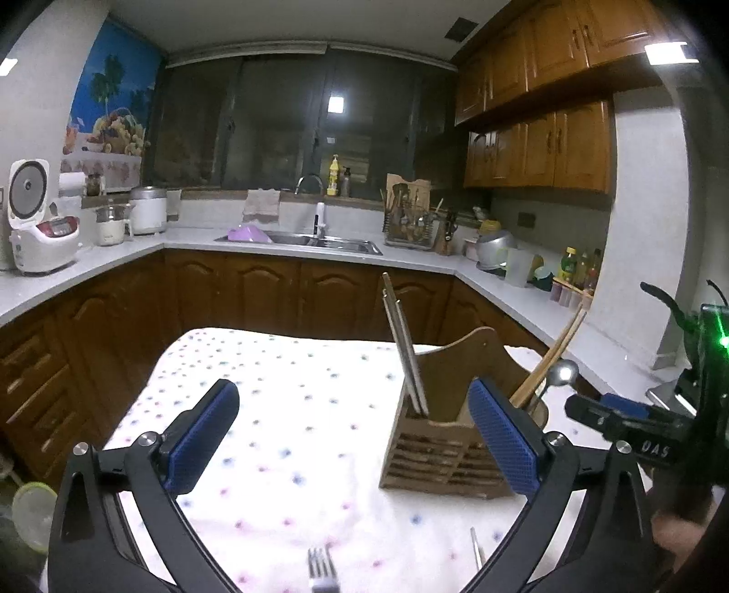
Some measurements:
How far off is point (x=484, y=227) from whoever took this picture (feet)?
roughly 5.1 ft
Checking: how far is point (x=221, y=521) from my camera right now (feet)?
roughly 0.6 ft
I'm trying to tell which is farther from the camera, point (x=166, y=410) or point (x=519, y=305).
point (x=519, y=305)
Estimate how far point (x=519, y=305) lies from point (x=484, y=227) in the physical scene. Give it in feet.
roughly 3.0 ft
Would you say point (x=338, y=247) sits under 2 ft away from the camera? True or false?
false
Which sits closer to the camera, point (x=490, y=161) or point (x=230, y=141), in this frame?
point (x=490, y=161)
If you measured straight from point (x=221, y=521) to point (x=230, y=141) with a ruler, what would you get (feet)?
roughly 6.8 ft
